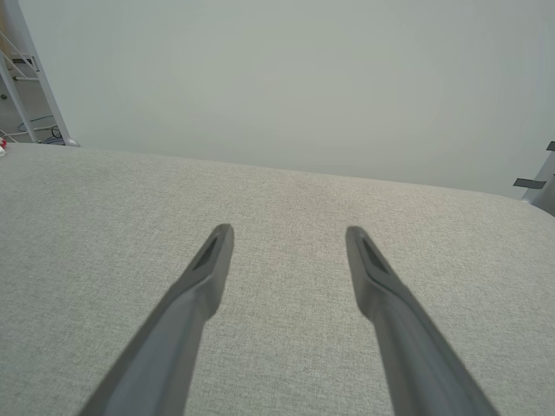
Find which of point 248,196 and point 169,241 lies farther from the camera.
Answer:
point 248,196
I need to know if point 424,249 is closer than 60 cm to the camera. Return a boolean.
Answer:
true
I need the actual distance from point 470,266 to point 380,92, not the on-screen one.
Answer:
about 39.4 cm
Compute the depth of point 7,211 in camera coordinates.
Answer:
about 32.9 cm
